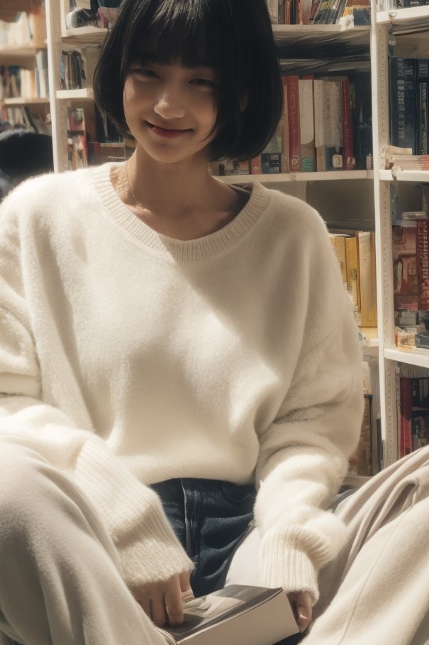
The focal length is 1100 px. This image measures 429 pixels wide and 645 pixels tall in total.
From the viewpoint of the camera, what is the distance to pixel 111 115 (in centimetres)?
170

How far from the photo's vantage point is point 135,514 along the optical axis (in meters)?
1.40

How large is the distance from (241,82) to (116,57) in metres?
0.19

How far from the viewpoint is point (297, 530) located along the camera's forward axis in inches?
58.2

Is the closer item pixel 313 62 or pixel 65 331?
pixel 65 331

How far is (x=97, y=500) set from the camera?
1417mm

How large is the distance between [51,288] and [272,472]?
416 millimetres

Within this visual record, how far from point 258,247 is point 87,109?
5.31ft

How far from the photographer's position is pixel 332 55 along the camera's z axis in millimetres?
2788

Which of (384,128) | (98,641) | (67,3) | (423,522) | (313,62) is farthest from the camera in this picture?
(67,3)

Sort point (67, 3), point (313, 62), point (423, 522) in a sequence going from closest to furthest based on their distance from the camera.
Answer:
point (423, 522) → point (313, 62) → point (67, 3)

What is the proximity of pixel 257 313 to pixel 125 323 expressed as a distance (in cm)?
21

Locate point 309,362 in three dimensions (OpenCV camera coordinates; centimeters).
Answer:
(14, 6, 168)

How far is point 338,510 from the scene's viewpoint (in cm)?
162

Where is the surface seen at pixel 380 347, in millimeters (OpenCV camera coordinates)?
(320, 48, 2126)

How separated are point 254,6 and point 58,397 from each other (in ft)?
2.06

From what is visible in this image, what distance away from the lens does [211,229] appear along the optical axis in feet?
5.55

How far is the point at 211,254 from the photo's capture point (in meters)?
1.66

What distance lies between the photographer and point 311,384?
168 centimetres

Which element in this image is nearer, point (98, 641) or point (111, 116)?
point (98, 641)

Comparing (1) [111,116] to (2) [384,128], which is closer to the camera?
(1) [111,116]

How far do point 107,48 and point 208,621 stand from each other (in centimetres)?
82

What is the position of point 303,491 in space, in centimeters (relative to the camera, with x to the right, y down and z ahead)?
(12, 24, 155)
